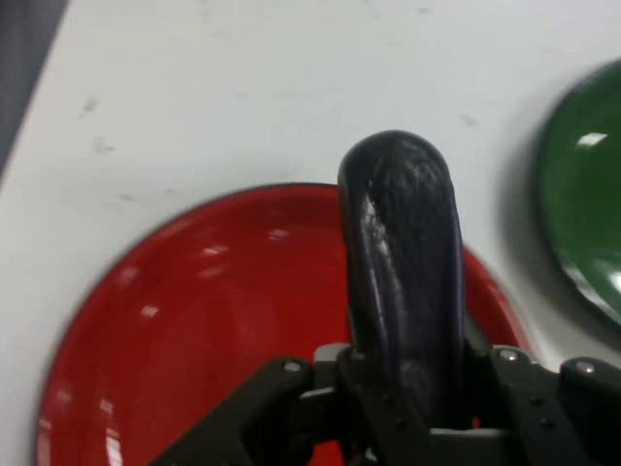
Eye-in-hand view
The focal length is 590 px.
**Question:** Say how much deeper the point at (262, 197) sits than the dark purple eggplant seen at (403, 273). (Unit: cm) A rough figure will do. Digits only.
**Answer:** 17

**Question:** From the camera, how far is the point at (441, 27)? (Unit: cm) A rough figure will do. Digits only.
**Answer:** 43

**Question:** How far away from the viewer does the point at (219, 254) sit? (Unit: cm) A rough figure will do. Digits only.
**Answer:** 34

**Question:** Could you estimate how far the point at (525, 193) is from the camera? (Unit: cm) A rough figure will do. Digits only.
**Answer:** 37

